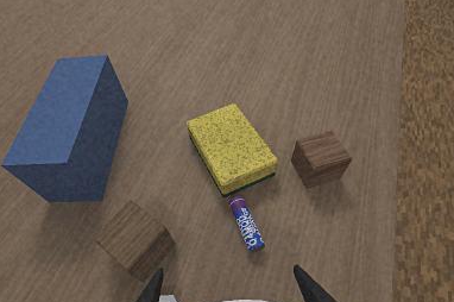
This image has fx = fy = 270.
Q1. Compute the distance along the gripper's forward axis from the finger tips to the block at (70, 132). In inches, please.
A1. Approximately 4.2 inches.

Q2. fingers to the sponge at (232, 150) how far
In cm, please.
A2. Roughly 13.4 centimeters.

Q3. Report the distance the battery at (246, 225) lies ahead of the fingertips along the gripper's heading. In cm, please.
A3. Approximately 7.6 centimeters.

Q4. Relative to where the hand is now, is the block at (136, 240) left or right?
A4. Should be left.

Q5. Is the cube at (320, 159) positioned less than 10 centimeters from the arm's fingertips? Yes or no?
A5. no

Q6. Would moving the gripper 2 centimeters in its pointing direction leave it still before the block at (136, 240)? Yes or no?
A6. yes

